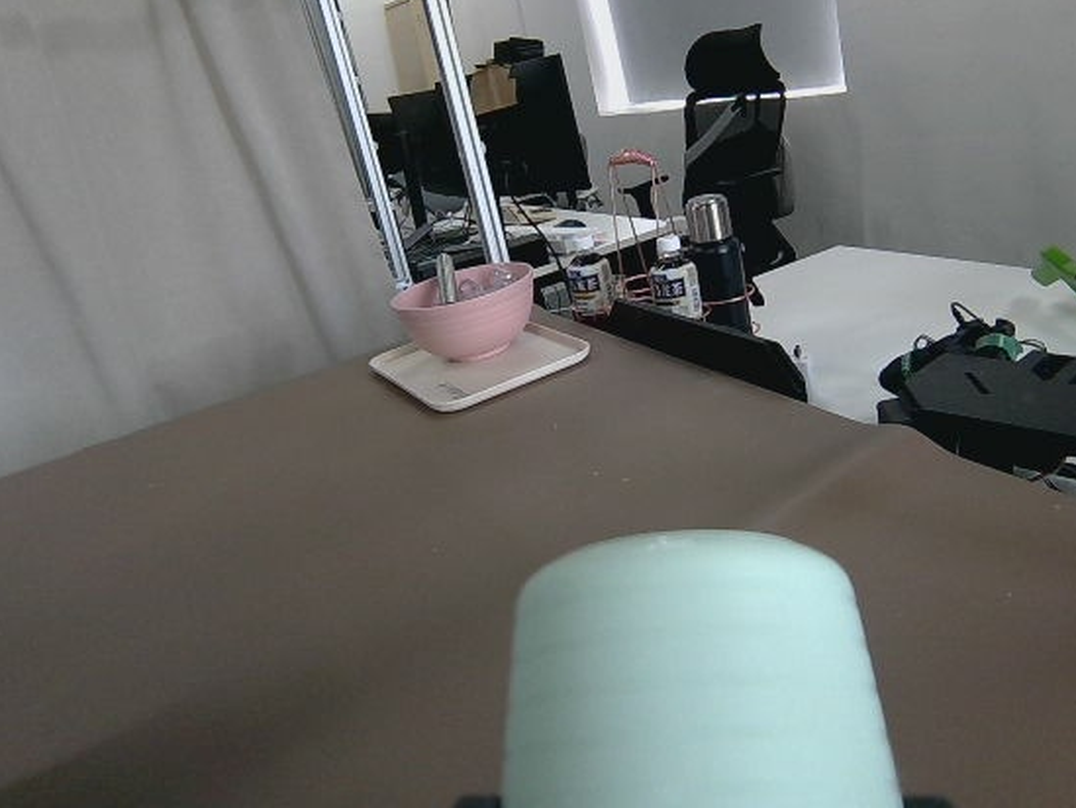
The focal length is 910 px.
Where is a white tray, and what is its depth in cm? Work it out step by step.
Pixel: (443, 385)
Endpoints: (394, 384), (589, 349)
Size in pixels = √((589 − 394)² + (384 − 349)²) = 198 px
Real size ≈ 25.8 cm
Depth = focal length × real size ÷ size in pixels = 910 × 25.8 ÷ 198 = 118.6 cm
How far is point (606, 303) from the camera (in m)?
1.291
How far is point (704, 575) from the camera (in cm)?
12.6
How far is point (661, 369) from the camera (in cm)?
106.0
